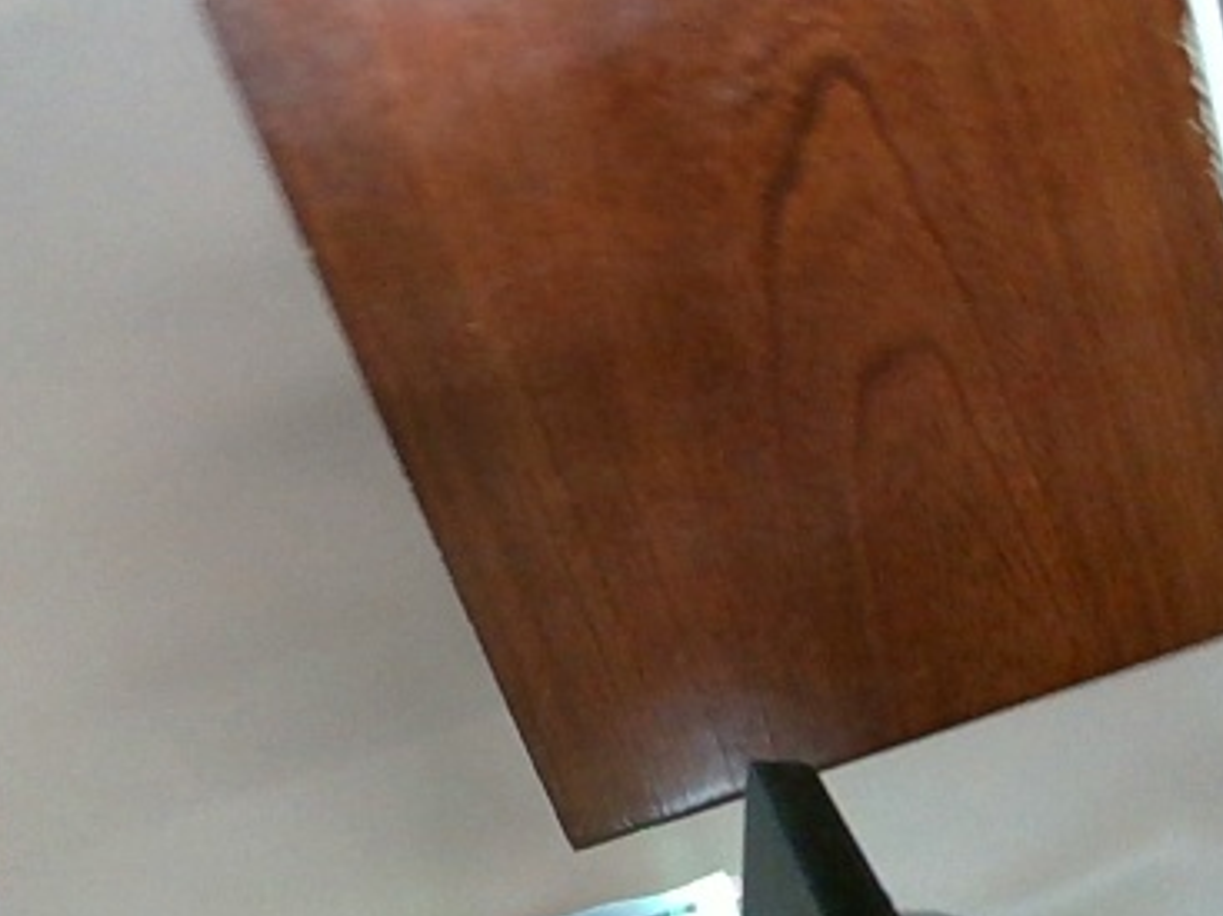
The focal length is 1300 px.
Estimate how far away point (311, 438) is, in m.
0.620
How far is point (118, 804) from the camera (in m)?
0.683
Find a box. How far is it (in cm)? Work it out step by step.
Position in the image: (778, 261)
Edges: (363, 379), (1186, 49)
Size in pixels = √((1186 − 363)² + (379 − 49)²) = 887 px
Real size ≈ 25.2 cm
Distance from the camera = focal length × real size ÷ size in pixels = 1300 × 25.2 ÷ 887 = 36.9 cm
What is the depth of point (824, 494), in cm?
40.1
